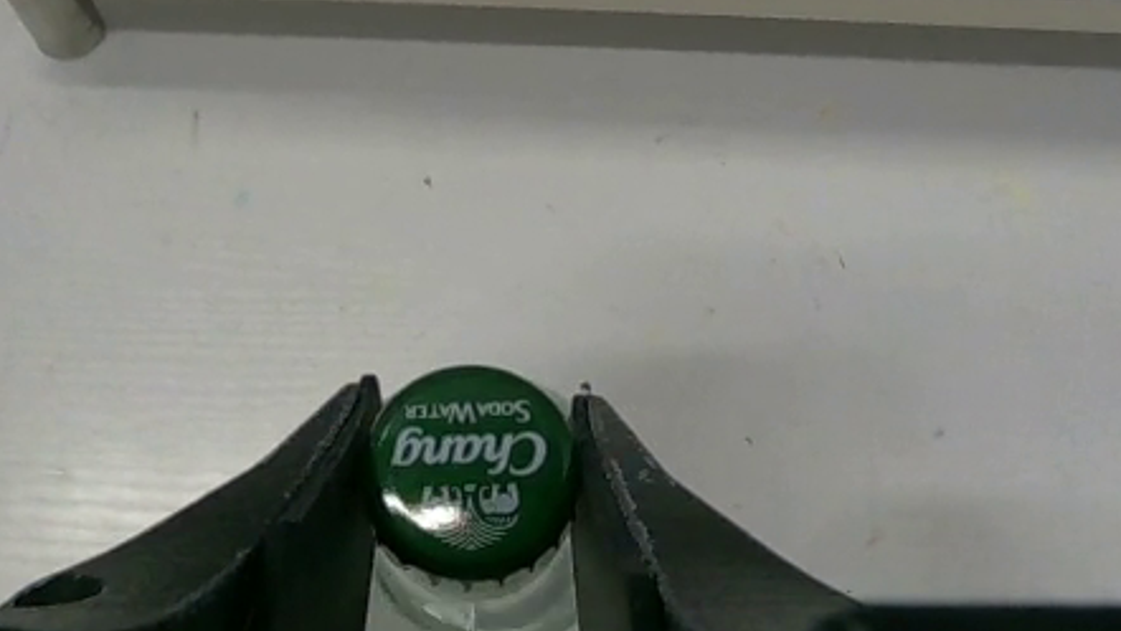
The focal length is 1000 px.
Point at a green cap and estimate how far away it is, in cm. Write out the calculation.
Position in the image: (467, 442)
Edge pixels: (473, 368), (473, 581)
Size in the image = 581 − 368 = 213 px
True size ≈ 2.7 cm
Distance = focal length × true size ÷ size in the image = 1000 × 2.7 ÷ 213 = 12.7 cm
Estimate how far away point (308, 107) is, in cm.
35.0
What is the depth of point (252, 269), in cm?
32.8
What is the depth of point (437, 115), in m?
0.351
